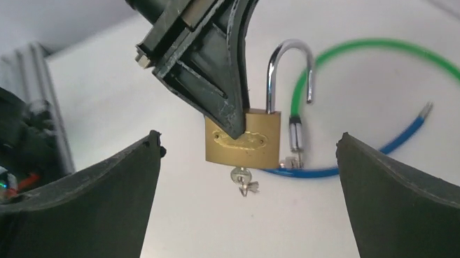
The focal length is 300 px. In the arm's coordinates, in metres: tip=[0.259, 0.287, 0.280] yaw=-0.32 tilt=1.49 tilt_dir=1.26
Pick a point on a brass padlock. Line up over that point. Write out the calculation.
Brass padlock: at (251, 151)
Spot straight below the gripper: (284, 241)
Offset right in the picture ≈ -0.015 m
Offset up in the picture ≈ 0.043 m
Picture right, in the arm's axes = (cos(yaw), sin(yaw)) = (cos(-0.32), sin(-0.32)) = (0.949, -0.315)
Picture up, in the arm's axes = (-sin(yaw), cos(yaw)) = (0.315, 0.949)
Move = offset right × picture right + offset up × picture up = -0.015 × (0.949, -0.315) + 0.043 × (0.315, 0.949) = (-0.001, 0.046) m
Goal = tip + move = (0.259, 0.287) + (-0.001, 0.046) = (0.258, 0.333) m
Length of the move = √((-0.001)² + 0.046²) = 0.046 m
Lined up before moving (within 0.02 m)? 0.046 ≥ 0.02, so no
